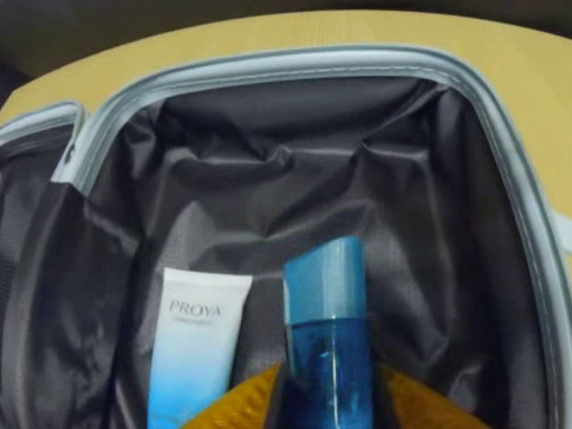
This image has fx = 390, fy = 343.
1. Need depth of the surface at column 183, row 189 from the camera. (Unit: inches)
11.7
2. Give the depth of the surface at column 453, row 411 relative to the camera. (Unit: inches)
3.6
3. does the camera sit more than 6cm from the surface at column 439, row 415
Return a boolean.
True
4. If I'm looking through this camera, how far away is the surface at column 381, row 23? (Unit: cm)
42.9
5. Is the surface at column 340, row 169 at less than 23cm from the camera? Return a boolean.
False
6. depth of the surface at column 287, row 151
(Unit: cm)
30.3
